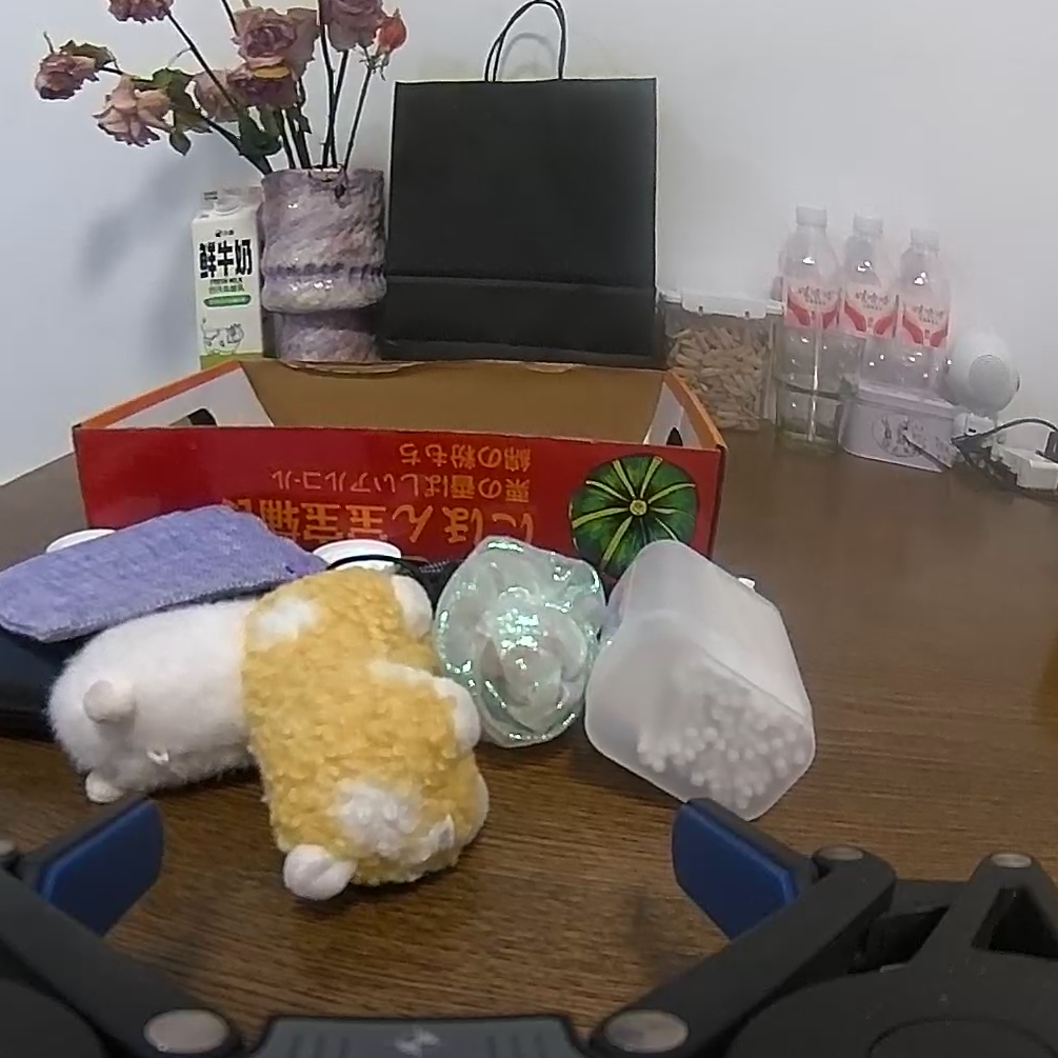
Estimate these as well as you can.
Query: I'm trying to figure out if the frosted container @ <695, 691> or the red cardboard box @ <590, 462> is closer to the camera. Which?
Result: I'd say the frosted container.
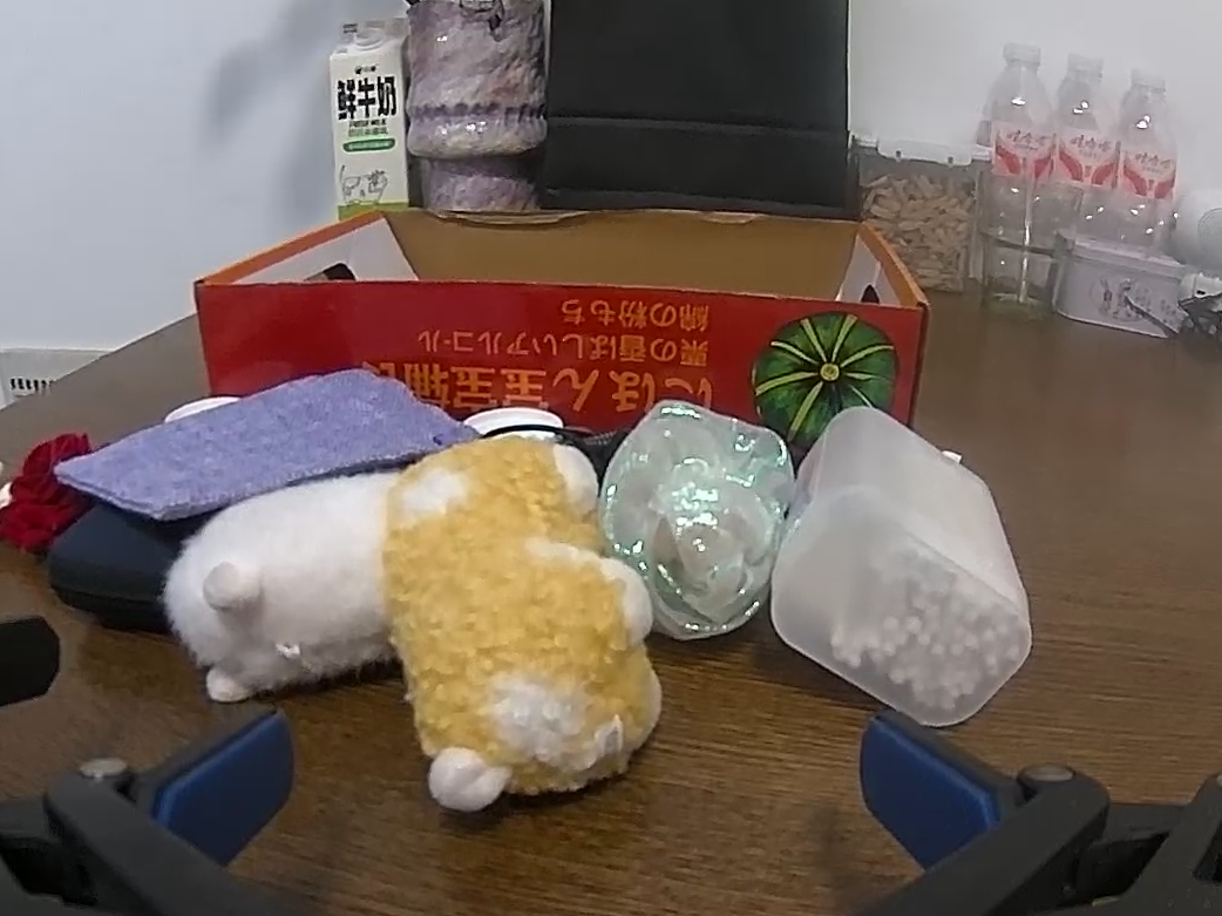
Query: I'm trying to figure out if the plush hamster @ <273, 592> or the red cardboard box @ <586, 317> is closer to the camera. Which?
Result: I'd say the plush hamster.
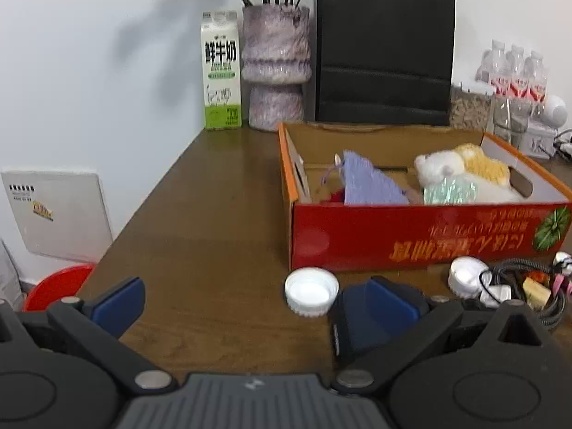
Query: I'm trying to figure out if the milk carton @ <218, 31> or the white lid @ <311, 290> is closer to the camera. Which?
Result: I'd say the white lid.
